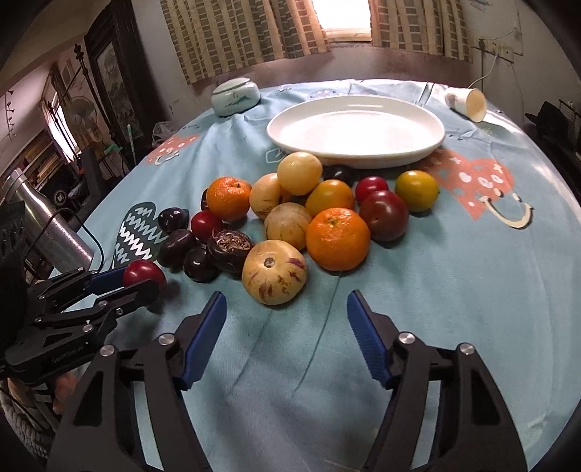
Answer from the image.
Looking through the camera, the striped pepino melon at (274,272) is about 141 mm away.
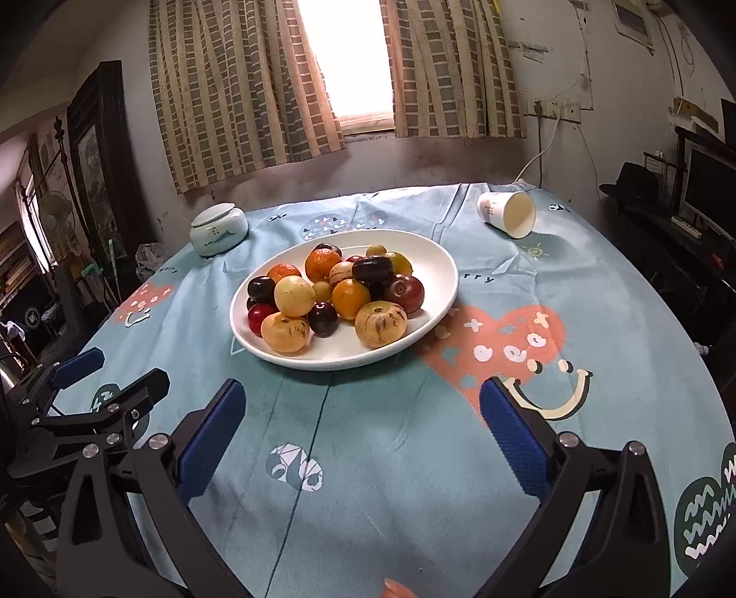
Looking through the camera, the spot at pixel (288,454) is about 184 mm away.
